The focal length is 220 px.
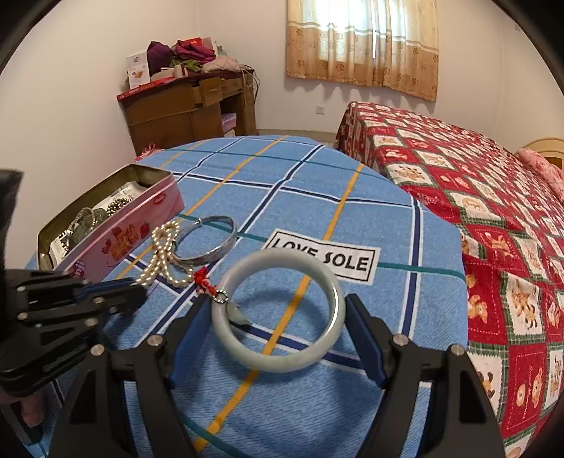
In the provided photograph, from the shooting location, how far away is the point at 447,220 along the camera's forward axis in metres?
0.21

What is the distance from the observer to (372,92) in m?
1.55

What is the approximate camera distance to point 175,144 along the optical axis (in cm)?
112.9

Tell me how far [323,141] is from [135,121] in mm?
1750

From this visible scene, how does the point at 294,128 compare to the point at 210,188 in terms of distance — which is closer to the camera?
the point at 210,188

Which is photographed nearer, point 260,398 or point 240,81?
point 260,398

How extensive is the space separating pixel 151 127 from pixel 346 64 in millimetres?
1672

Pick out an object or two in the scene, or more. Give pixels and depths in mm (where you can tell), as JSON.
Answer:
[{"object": "necklace", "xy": [162, 257]}, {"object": "pale jade bangle", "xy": [279, 310]}, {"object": "red cord", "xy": [204, 278]}, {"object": "red patterned cover", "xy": [476, 197]}, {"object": "wooden desk", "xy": [187, 102], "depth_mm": 933}]

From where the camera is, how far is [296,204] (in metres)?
0.22

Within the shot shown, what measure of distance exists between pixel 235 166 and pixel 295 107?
1981 mm

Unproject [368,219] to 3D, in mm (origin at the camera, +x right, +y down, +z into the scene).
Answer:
(87, -20, 187)

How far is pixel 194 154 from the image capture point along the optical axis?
0.35 metres

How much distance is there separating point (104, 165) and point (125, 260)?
4.188 feet

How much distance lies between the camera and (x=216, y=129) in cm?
124.1

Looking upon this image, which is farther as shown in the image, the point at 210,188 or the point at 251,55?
the point at 251,55

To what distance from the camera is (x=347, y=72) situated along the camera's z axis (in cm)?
141.0

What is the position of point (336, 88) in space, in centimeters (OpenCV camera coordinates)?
(57.7, -143.8, 161.2)

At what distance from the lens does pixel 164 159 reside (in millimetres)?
352
